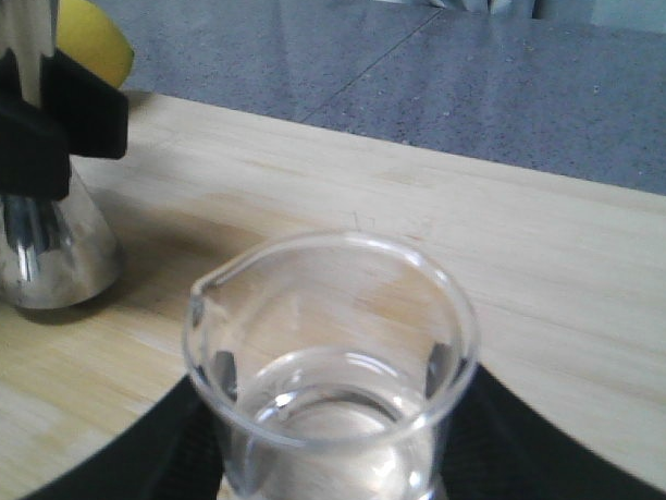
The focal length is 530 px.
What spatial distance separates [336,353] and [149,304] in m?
0.083

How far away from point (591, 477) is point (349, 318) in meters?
0.062

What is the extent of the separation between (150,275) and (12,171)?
0.065 meters

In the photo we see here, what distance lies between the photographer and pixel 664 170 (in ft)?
0.922

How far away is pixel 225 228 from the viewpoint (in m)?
0.214

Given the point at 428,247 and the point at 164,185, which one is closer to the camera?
the point at 428,247

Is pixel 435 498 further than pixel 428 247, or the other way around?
pixel 428 247

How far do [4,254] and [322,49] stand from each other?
0.340m

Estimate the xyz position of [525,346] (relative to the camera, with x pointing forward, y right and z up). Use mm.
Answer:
(162, 58, -29)

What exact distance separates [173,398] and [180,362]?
0.231 ft

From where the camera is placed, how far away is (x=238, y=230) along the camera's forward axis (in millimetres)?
212

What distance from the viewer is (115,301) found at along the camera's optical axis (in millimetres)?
181

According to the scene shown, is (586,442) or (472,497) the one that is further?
(586,442)

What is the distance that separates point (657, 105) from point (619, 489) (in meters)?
0.353

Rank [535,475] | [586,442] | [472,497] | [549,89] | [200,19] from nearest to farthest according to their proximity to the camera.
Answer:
[535,475], [472,497], [586,442], [549,89], [200,19]

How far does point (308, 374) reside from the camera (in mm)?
125

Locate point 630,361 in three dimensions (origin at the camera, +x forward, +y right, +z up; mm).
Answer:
(157, 87, -32)

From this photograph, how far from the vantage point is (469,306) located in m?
0.169

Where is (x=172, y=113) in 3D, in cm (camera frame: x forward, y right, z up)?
(30.2, -9.1, 7.7)

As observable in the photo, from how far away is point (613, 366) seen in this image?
156mm

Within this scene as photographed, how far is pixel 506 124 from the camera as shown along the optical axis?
32.6 centimetres

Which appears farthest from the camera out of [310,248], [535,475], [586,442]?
[586,442]

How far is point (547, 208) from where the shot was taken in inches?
8.68
